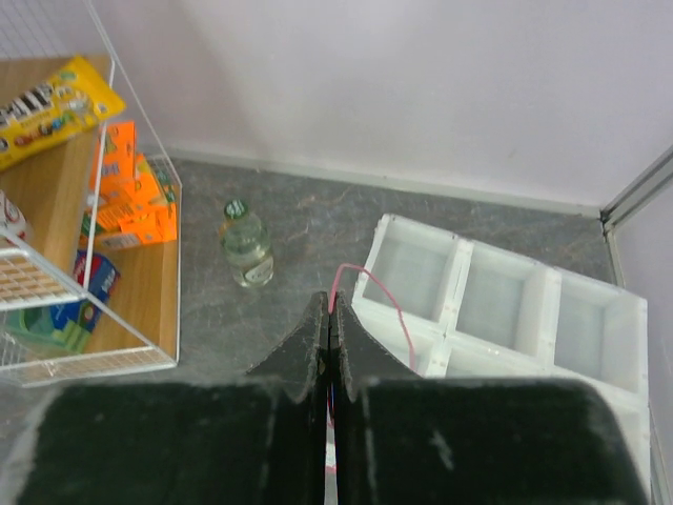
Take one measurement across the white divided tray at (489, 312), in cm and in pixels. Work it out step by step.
True size ≈ 36.5 cm
Edge pixels: (369, 254), (646, 395)
Size in pixels = √((646 − 369)² + (395 − 254)²) = 311 px
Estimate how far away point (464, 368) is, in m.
0.539
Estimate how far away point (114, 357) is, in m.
0.495
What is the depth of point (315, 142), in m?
0.681
